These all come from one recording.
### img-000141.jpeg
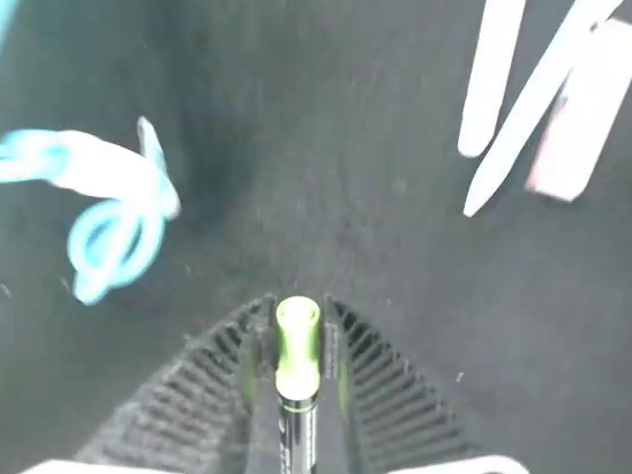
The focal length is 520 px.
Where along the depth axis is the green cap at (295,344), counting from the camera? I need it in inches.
4.9 inches
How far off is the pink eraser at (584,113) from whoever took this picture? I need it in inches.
7.8 inches
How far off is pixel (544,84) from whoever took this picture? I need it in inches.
7.8 inches
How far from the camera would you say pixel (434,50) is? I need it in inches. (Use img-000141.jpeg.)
7.9 inches
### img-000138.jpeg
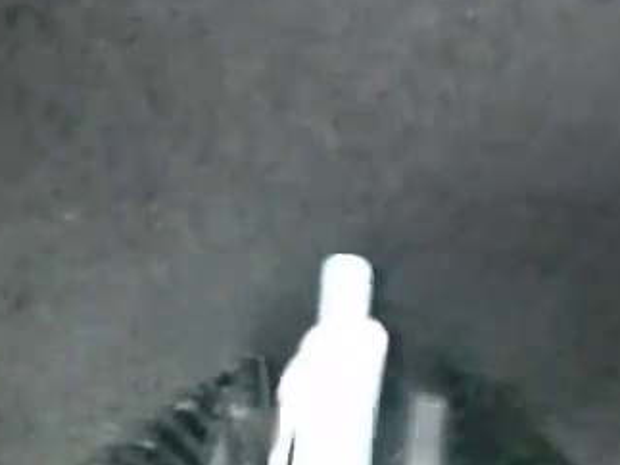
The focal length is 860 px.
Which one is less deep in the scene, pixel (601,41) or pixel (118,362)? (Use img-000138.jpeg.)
pixel (601,41)
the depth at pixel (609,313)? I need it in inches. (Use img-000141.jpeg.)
8.6 inches
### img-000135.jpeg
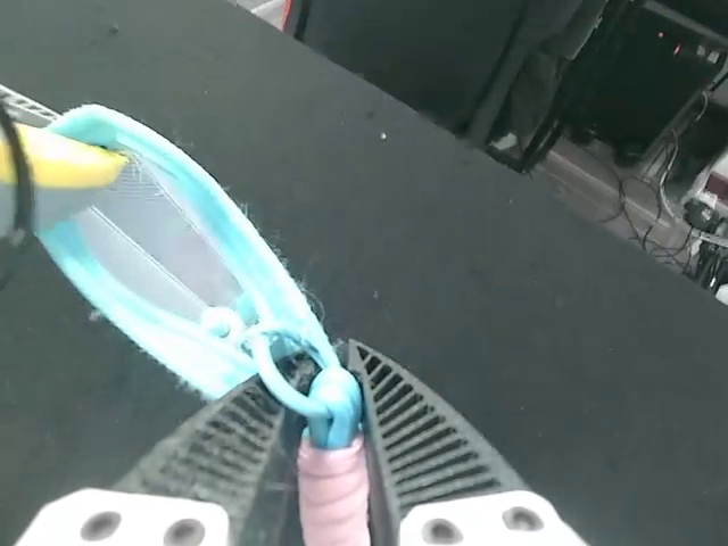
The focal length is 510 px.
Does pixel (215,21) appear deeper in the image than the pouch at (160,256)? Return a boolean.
true
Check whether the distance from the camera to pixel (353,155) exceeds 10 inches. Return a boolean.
true
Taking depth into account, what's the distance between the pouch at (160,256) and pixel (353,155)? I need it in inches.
13.0 inches
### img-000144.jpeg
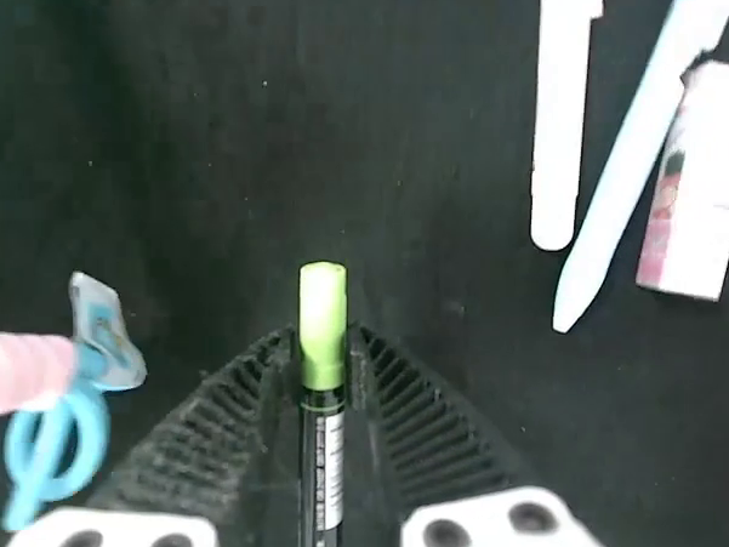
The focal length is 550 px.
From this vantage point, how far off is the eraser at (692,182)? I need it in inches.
5.5 inches
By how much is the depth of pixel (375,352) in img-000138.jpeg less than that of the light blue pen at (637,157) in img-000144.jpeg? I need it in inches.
1.3 inches
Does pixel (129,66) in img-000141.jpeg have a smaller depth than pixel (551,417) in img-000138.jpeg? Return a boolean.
false
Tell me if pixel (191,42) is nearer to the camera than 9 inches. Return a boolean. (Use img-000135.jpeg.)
false
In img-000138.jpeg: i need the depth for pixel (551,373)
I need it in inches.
4.5 inches
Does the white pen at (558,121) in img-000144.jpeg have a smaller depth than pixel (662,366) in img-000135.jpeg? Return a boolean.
true
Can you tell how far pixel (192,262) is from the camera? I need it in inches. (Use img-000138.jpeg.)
4.4 inches
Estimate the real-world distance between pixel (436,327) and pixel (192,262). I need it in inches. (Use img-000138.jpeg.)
1.3 inches
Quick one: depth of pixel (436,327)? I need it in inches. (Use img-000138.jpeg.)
4.4 inches
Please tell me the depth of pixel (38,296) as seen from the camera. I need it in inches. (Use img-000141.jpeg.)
9.1 inches
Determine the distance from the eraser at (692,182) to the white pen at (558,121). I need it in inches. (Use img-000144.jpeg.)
1.5 inches
